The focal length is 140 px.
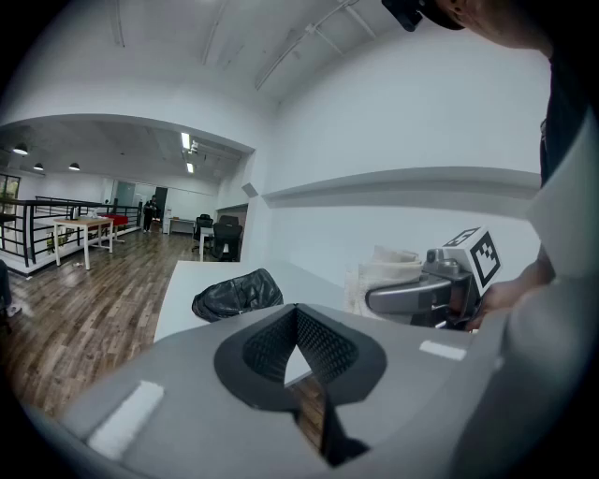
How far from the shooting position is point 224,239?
7.824 feet

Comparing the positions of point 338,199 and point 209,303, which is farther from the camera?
point 338,199

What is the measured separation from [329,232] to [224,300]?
34.07 inches

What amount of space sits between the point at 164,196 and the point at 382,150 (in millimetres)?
6974

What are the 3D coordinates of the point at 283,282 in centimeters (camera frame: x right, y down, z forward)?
(-7.2, 29.5, 88.9)

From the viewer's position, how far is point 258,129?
1752mm

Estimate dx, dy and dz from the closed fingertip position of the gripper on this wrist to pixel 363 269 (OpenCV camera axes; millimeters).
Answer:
(81, -10, 59)

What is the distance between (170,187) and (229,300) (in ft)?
21.681

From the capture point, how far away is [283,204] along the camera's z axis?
5.480 ft

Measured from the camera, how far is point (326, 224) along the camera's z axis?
1.132 meters

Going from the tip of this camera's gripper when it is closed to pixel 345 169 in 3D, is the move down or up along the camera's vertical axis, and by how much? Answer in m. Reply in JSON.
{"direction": "up", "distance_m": 0.483}

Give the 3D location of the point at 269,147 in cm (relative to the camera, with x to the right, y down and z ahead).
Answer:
(-36.0, -128.7, 182.1)

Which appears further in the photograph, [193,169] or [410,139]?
[193,169]

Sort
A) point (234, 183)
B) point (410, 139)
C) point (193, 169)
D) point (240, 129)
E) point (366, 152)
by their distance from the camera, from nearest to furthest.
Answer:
1. point (410, 139)
2. point (366, 152)
3. point (240, 129)
4. point (234, 183)
5. point (193, 169)

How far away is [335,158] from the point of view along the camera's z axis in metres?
0.900

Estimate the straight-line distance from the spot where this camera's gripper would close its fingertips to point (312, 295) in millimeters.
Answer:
704

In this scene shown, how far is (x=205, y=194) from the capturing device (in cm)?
537.4

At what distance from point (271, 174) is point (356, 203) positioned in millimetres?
1158

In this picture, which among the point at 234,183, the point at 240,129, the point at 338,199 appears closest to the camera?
the point at 338,199

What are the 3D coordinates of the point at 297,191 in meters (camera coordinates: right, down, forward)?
(0.029, -0.459, 1.386)

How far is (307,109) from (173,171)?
6.171 metres

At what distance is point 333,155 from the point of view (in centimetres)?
91.4

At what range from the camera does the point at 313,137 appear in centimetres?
111.3

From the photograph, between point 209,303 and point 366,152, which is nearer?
point 209,303

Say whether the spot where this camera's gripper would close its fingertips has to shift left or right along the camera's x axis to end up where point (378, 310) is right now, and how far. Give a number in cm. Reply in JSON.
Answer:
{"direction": "right", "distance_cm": 9.2}

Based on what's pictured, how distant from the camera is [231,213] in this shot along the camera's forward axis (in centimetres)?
386.2

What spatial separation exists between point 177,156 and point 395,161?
728.9 centimetres
